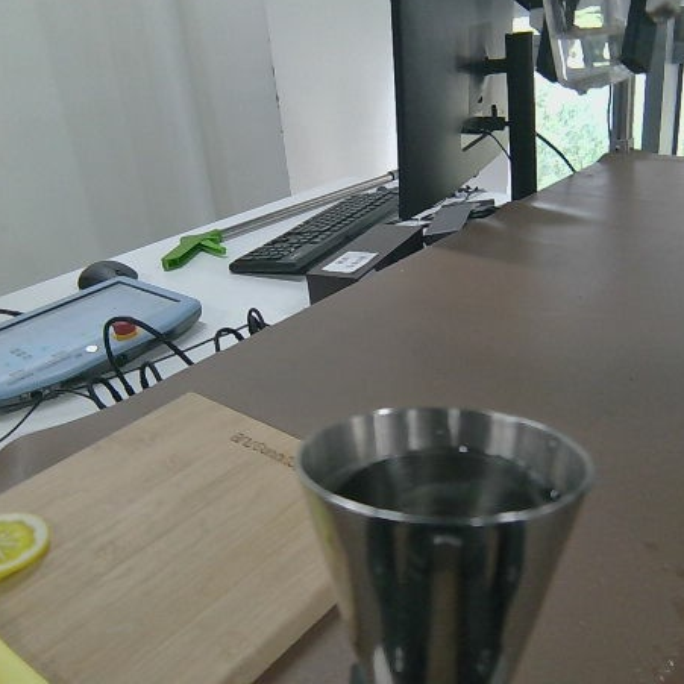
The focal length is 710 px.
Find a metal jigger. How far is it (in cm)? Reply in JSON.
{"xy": [442, 539], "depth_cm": 9.8}
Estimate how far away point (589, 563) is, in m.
0.392
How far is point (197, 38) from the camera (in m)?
2.371
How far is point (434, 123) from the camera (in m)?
0.940
